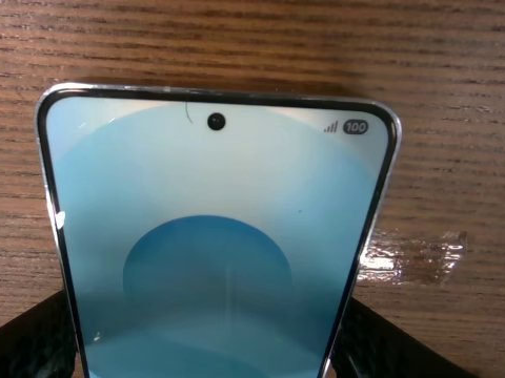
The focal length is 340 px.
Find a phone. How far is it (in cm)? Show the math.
Position in the image: (215, 187)
Edge pixels: (54, 228), (364, 244)
Size in the image = sqrt((364 - 54)**2 + (244 - 228)**2) = 310 px
Real size ~ 6.9 cm
Depth = focal length * real size / size in the image = 340 * 6.9 / 310 = 7.6 cm
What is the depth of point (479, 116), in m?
0.07
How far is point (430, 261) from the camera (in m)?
0.09
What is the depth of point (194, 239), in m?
0.08
